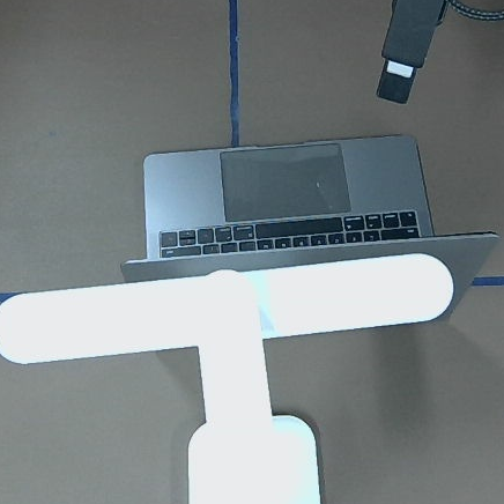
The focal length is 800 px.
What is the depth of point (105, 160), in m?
0.890
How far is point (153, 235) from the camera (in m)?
0.845
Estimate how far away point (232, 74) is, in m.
0.942
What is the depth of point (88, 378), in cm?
78.8
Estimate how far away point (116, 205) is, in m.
0.874
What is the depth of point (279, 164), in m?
0.886
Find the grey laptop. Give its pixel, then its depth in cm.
(214, 210), 86.1 cm
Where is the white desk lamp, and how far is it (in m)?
(258, 479), 0.435 m
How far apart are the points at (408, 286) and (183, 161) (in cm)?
45.2
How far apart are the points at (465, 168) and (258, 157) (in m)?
0.235
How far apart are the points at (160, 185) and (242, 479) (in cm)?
48.3
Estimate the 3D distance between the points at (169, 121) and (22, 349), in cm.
48.6
